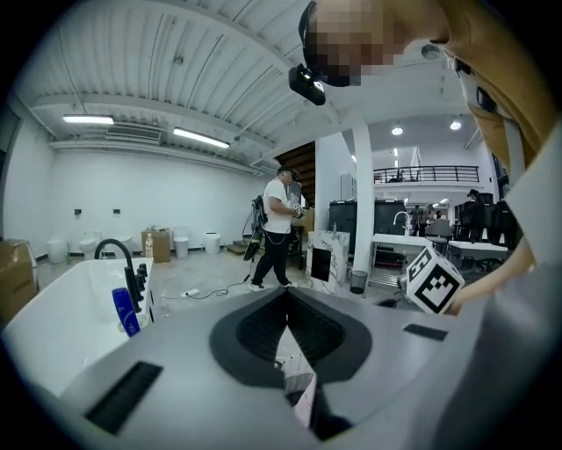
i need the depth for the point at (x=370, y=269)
The point at (x=370, y=269) sits about 1.6 meters away.
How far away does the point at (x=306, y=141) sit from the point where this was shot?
Estimated at 2.5 meters.
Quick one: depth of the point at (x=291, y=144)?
That's 2.7 meters.
